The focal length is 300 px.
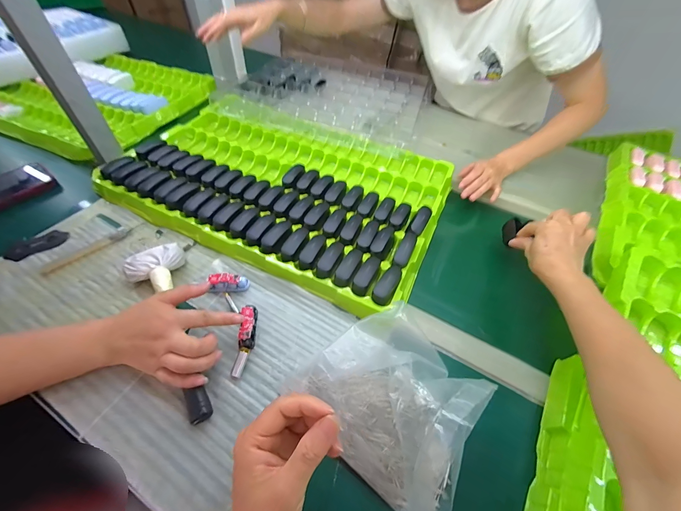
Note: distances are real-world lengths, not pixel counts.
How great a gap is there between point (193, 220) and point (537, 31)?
26.68 inches

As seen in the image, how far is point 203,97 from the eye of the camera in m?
0.744

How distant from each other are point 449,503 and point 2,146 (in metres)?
1.048

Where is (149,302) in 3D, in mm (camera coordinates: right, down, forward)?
(-232, 58, 360)

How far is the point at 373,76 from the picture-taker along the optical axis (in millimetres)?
879

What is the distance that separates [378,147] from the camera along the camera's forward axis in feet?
2.084

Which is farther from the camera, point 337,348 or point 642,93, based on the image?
point 642,93

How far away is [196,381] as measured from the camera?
0.329 m

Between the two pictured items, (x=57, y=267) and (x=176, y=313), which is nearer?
(x=176, y=313)

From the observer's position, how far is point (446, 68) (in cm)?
67.8

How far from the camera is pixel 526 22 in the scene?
0.525 meters

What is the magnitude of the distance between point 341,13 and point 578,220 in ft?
2.239

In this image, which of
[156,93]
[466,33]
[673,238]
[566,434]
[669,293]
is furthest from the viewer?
[156,93]

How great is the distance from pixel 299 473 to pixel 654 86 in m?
2.235

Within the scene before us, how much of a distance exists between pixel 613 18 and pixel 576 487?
214.7 cm

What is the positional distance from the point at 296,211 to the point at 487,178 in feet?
1.194

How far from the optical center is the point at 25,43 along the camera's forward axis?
1.389ft

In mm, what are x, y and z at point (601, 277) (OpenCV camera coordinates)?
(388, 32, 441)

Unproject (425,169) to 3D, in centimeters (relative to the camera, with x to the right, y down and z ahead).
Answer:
(18.0, -18.2, 62.7)

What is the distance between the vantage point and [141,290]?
0.427 meters

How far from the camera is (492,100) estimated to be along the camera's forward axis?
722 mm

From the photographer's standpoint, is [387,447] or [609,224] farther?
[609,224]

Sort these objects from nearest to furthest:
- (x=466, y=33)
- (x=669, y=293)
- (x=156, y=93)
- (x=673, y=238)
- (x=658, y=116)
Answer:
1. (x=669, y=293)
2. (x=673, y=238)
3. (x=466, y=33)
4. (x=156, y=93)
5. (x=658, y=116)
